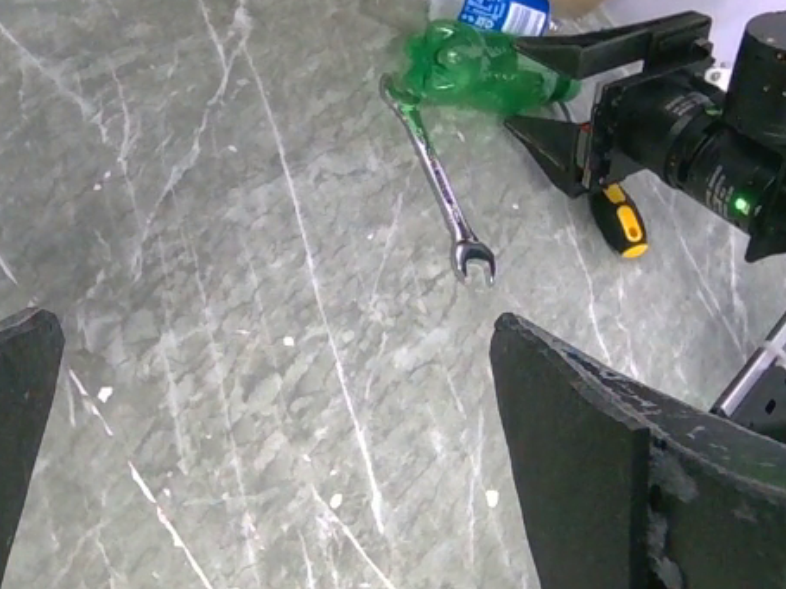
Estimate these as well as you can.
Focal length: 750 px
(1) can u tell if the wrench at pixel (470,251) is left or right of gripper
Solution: right
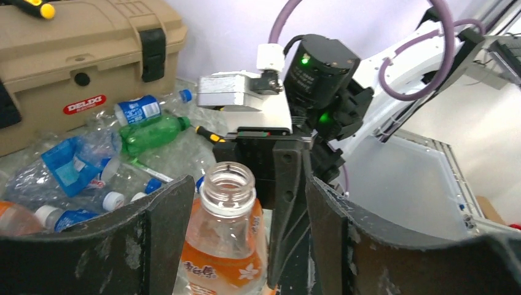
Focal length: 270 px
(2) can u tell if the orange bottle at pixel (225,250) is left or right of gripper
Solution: left
